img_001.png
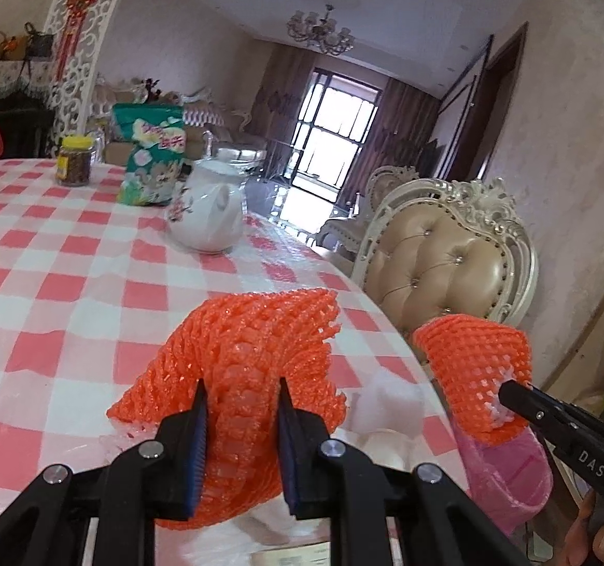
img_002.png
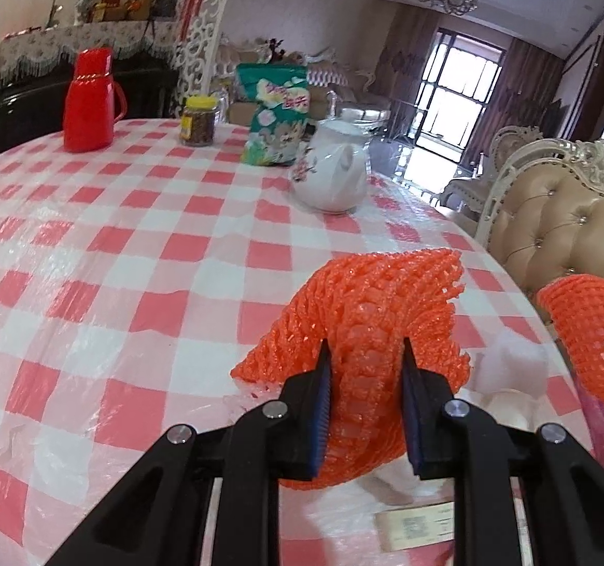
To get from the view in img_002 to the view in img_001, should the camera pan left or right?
right

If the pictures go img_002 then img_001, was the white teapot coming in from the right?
yes

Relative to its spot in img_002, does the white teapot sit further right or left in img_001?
left

